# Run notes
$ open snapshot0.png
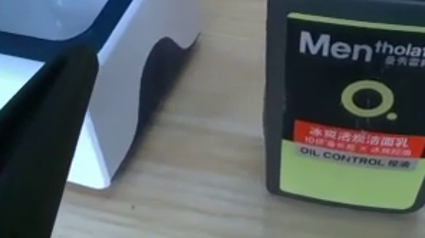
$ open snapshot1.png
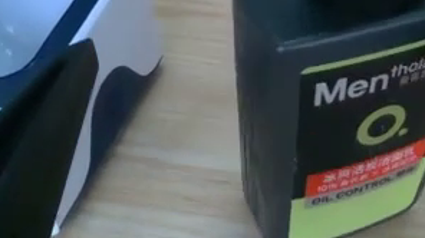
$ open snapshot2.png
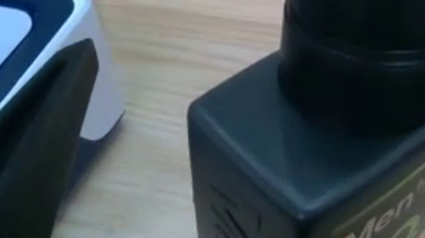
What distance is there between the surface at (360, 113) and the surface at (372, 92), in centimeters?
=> 0.5
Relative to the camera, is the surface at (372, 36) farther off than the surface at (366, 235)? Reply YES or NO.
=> NO.
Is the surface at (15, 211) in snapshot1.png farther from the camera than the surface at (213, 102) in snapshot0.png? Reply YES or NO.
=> NO.
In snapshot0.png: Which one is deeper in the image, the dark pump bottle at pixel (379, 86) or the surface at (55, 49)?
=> surface at (55, 49)
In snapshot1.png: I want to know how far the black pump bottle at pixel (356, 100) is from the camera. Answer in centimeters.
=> 11.8
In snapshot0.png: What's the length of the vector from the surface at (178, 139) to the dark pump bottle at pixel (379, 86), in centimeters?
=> 10.7
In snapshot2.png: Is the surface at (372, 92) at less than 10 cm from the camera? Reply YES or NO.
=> YES.
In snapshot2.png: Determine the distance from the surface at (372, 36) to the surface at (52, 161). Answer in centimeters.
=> 6.5
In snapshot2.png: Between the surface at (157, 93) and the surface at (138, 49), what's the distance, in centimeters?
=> 3.8
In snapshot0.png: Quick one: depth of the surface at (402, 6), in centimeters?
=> 11.4
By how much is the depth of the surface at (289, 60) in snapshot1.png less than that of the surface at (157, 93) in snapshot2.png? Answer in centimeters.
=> 13.2
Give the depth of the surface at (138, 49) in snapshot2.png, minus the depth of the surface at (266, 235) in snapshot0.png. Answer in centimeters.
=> 7.8
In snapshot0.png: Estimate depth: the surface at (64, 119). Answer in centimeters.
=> 10.0
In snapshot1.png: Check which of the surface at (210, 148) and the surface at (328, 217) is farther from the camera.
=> surface at (210, 148)
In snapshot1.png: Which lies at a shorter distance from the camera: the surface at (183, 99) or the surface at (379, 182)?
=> surface at (379, 182)
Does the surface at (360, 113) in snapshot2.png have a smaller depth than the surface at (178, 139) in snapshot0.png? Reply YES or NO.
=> YES.
